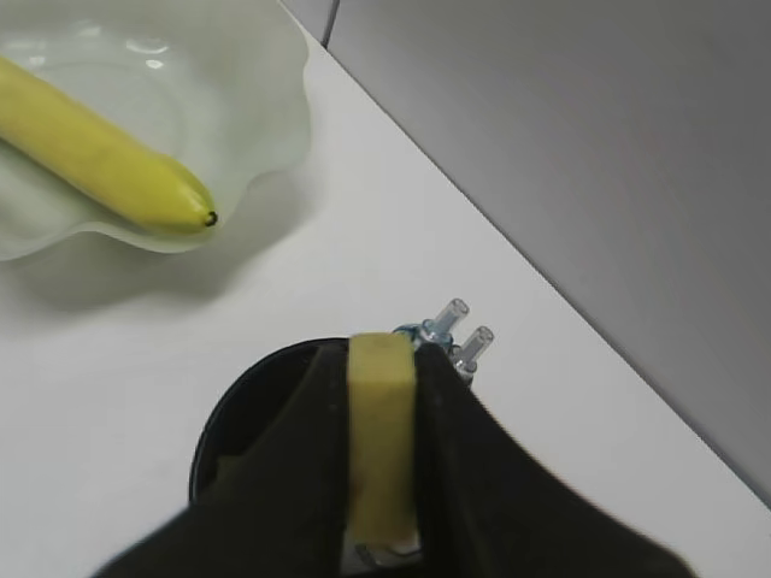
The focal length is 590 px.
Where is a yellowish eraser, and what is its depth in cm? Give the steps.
Location: (381, 360)
Edges: (381, 334), (381, 544)
Size in pixels = 544 - 334 = 210 px
Actual size: about 3.8 cm
Depth = focal length * actual size / size in pixels = 590 * 3.8 / 210 = 10.7 cm
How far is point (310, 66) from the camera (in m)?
0.386
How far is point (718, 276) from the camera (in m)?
0.275
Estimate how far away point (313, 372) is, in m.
0.105
